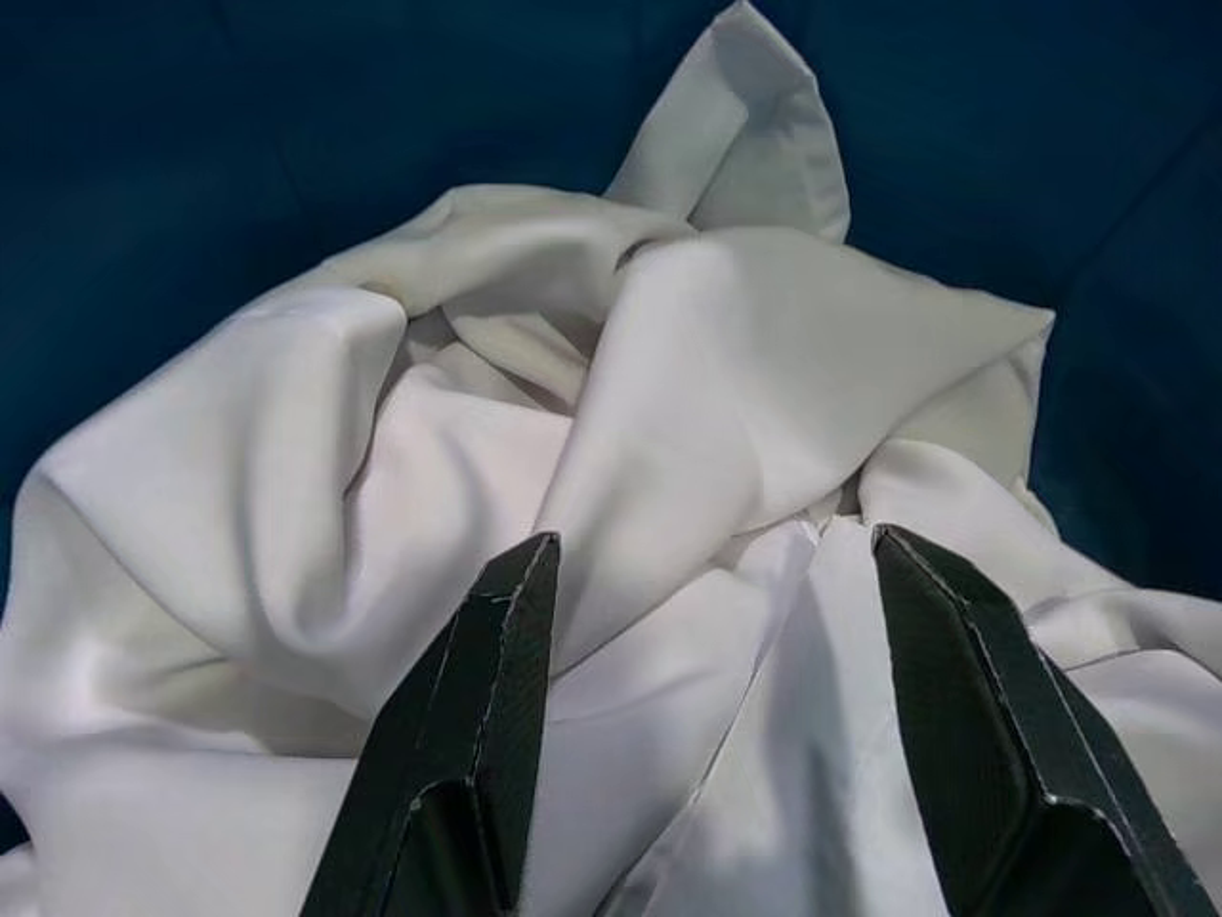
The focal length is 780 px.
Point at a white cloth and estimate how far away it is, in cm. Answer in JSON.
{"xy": [631, 440], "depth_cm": 14.2}
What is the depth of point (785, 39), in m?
0.168
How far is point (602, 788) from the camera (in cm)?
11.4
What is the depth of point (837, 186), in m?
0.188
